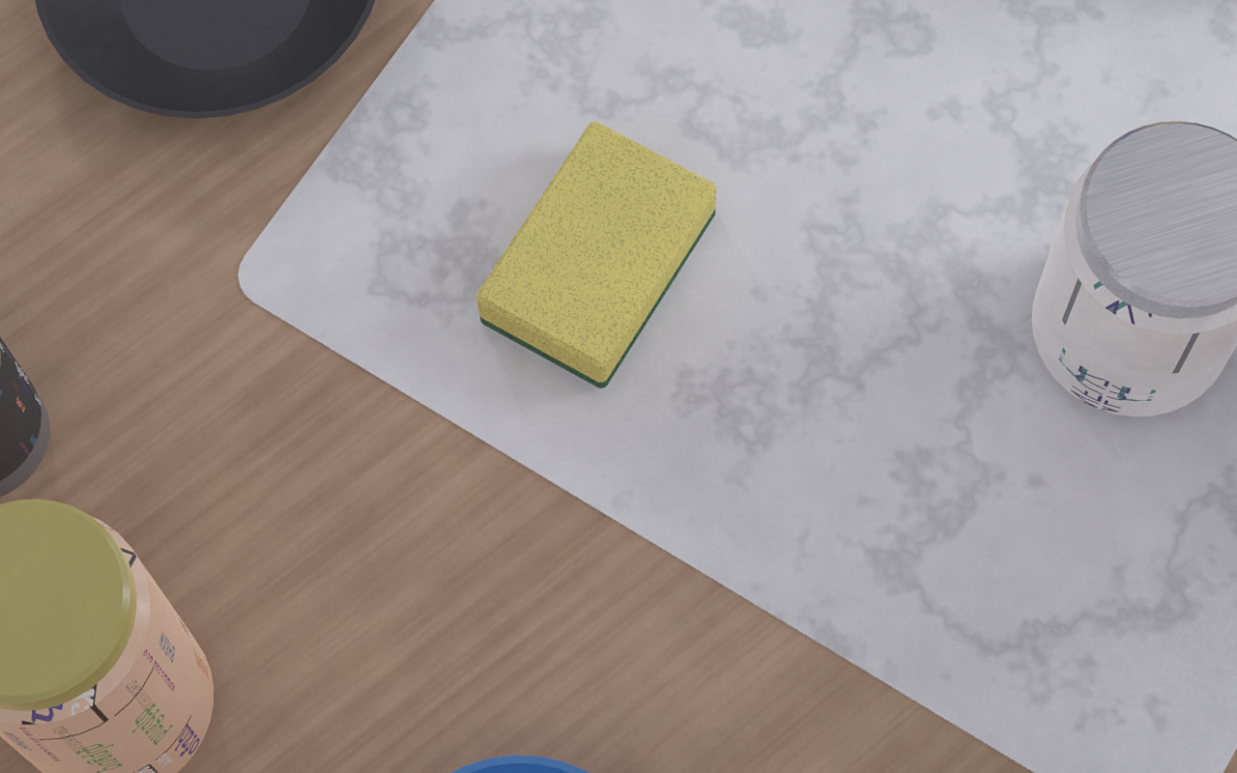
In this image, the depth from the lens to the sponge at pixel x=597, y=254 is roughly one hundred centimetres.
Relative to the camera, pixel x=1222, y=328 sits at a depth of ninety-two centimetres.
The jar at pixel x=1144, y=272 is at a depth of ninety centimetres.
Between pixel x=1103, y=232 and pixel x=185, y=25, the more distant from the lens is pixel x=185, y=25.
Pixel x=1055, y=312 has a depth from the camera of ninety-six centimetres.
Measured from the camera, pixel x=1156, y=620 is ninety-seven centimetres away.
